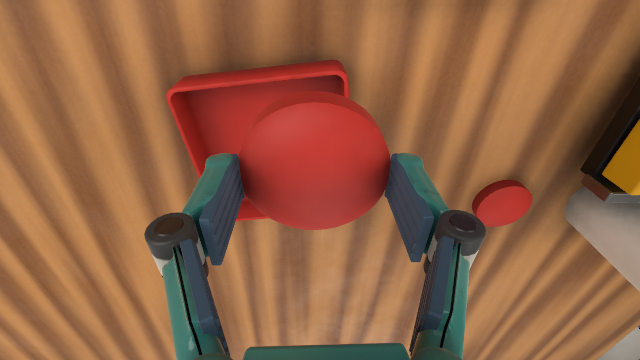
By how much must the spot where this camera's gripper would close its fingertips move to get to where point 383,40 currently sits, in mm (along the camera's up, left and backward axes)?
(93, -43, -57)

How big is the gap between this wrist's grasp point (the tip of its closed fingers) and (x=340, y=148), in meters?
0.022

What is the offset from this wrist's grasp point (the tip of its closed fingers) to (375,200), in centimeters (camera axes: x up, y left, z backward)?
(-0.7, -2.9, -1.1)

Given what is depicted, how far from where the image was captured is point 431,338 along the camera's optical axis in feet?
0.250

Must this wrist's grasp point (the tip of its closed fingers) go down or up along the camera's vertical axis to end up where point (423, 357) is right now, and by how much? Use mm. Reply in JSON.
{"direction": "down", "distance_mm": 36}

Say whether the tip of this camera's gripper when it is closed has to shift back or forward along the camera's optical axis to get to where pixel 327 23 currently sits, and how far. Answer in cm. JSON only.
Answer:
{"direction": "forward", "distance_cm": 5.0}

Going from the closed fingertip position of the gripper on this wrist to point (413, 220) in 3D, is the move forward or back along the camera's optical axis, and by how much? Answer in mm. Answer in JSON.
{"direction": "back", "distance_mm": 24}

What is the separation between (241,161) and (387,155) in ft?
0.216

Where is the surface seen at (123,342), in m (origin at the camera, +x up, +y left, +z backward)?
(-0.219, 0.265, -0.404)

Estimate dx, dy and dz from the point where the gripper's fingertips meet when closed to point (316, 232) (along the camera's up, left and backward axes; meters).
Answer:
(-0.049, 0.001, -0.157)

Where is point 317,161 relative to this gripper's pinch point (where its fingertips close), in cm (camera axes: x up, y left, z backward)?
(1.1, -0.1, 0.9)

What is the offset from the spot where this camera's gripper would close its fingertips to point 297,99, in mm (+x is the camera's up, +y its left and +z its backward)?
(37, 7, 11)

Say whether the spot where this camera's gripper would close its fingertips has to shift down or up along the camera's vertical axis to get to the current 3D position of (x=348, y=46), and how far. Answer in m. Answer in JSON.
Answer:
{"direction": "up", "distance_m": 0.090}

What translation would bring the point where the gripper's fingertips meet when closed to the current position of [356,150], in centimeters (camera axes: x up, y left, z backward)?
(1.5, -1.7, 0.9)

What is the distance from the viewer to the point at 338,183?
0.135 metres

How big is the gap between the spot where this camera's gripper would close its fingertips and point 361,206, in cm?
2.7

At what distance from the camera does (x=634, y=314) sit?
405 mm

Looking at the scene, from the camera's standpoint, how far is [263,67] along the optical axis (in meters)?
0.196

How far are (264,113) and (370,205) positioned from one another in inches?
2.62

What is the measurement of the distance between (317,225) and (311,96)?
64 millimetres
